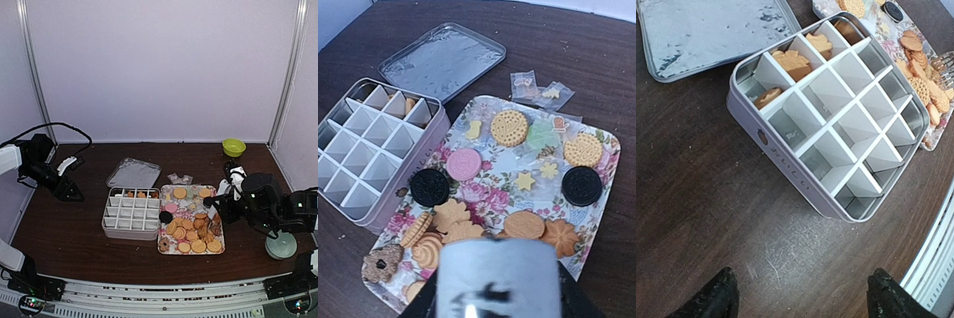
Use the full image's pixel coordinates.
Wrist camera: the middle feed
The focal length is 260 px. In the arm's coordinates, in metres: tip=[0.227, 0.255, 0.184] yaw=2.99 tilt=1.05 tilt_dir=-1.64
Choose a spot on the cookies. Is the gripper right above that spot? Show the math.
Cookies: at (523, 224)
Where the gripper would land: (500, 272)
Gap right in the picture ≈ 0.001 m
Gap up in the picture ≈ 0.066 m
Picture right, in the arm's axes = (cos(yaw), sin(yaw)) = (cos(2.99), sin(2.99)) = (-0.989, 0.151)
Picture up, in the arm's axes = (-sin(yaw), cos(yaw)) = (-0.151, -0.989)
Move = gap right × picture right + gap up × picture up = 0.001 × (-0.989, 0.151) + 0.066 × (-0.151, -0.989) = (-0.011, -0.065) m
Goal = tip + move = (0.227, 0.255) + (-0.011, -0.065) = (0.216, 0.190) m
Length of the move = √((-0.011)² + (-0.065)²) = 0.066 m
Lined up (within 0.02 m)? 0.066 ≥ 0.02, so no
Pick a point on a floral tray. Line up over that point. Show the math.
Floral tray: at (614, 152)
Where the gripper would land: (500, 272)
Gap right in the picture ≈ 0.116 m
Gap up in the picture ≈ 0.141 m
Picture right, in the arm's axes = (cos(yaw), sin(yaw)) = (cos(2.99), sin(2.99)) = (-0.989, 0.151)
Picture up, in the arm's axes = (-sin(yaw), cos(yaw)) = (-0.151, -0.989)
Move = gap right × picture right + gap up × picture up = 0.116 × (-0.989, 0.151) + 0.141 × (-0.151, -0.989) = (-0.136, -0.122) m
Goal = tip + move = (0.227, 0.255) + (-0.136, -0.122) = (0.091, 0.133) m
Length of the move = √((-0.136)² + (-0.122)²) = 0.183 m
Lined up before moving (within 0.02 m)? 0.183 ≥ 0.02, so no
